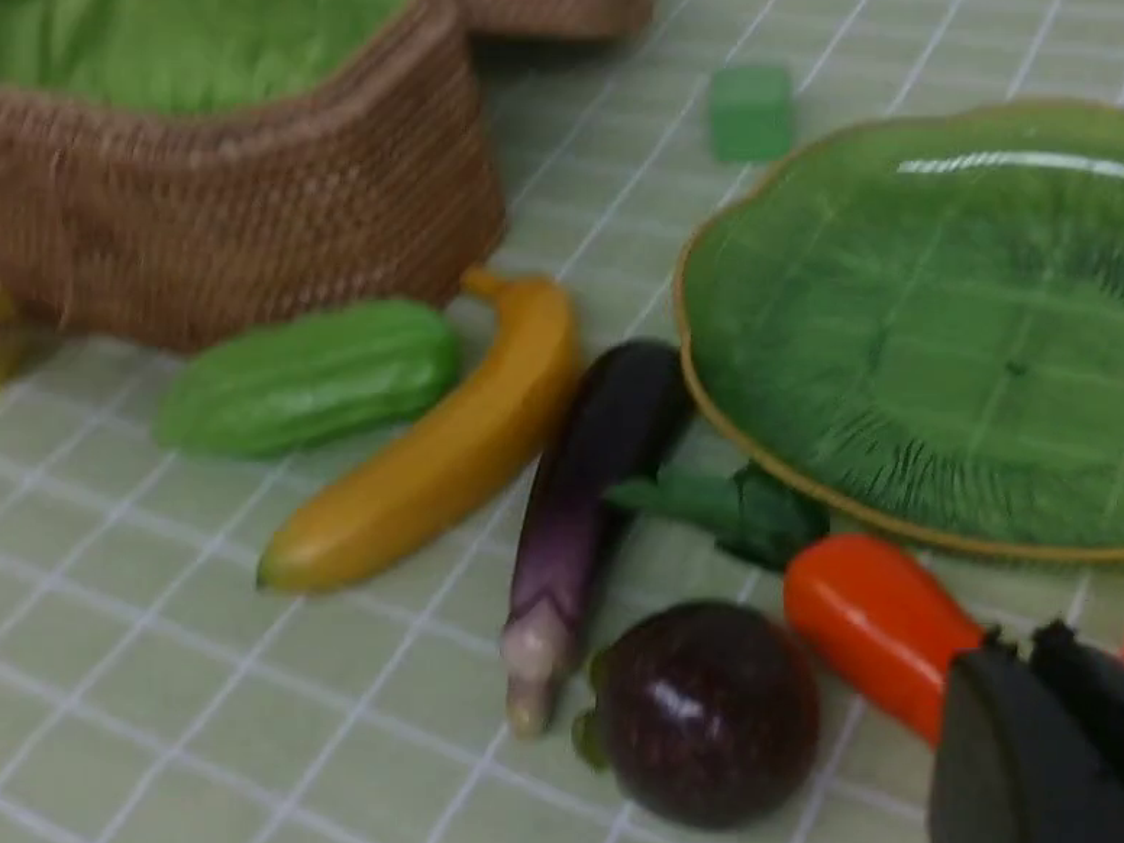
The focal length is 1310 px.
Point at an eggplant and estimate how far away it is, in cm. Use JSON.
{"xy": [633, 406], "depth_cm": 45.5}
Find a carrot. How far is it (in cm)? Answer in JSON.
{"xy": [871, 611], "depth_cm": 38.0}
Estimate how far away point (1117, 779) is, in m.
0.092
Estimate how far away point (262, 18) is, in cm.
60.9
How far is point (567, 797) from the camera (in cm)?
39.1
